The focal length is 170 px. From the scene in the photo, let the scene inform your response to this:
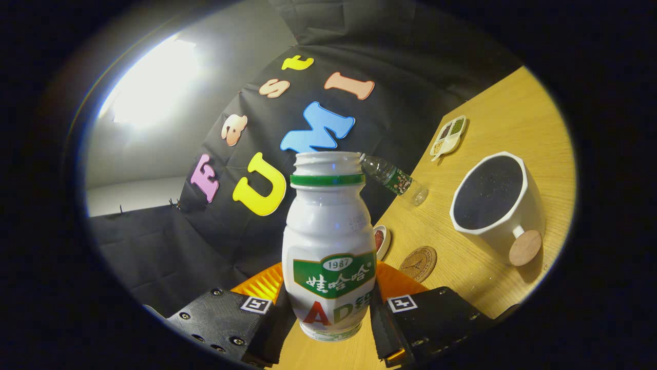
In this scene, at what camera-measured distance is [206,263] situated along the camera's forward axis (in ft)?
2.371

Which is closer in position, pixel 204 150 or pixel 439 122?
pixel 439 122

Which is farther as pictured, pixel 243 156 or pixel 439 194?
pixel 243 156

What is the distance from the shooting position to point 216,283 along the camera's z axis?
65.4 cm

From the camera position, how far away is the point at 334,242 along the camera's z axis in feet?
0.244

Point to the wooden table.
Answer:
(508, 107)

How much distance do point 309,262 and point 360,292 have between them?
0.040 meters

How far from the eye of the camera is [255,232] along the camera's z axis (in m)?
0.845

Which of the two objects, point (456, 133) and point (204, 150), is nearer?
point (456, 133)

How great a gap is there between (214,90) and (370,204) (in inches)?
57.37

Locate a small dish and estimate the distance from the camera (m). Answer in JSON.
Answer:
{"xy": [381, 240], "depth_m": 0.380}

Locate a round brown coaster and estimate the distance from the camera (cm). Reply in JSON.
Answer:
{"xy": [418, 264], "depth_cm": 22.1}

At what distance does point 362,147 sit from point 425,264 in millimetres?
681

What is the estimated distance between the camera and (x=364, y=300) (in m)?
0.085

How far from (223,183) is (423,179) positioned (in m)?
1.040

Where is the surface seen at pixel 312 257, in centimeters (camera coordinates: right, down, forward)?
(-1.0, 3.6, 7.4)

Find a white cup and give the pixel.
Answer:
(496, 202)

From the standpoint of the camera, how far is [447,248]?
0.624 feet

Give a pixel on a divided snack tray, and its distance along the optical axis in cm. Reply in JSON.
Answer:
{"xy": [449, 135], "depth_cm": 41.3}

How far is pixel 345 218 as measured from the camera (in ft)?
0.254

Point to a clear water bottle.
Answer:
[392,179]

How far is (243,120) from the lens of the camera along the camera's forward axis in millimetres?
853

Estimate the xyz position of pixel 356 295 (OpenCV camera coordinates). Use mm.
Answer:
(13, 69, 80)
